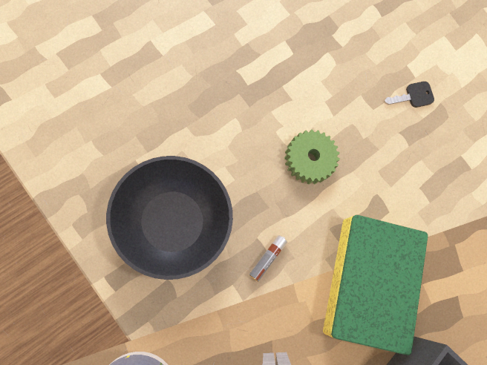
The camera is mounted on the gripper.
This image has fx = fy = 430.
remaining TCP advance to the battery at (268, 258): 207 millimeters
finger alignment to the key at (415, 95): Right: 171 millimeters / up: 11 millimeters
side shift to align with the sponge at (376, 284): Right: 108 millimeters
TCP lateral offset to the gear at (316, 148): Right: 66 millimeters
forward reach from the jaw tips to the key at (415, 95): 320 millimeters
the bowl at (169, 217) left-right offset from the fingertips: Left: 67 millimeters
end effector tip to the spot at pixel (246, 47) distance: 343 millimeters
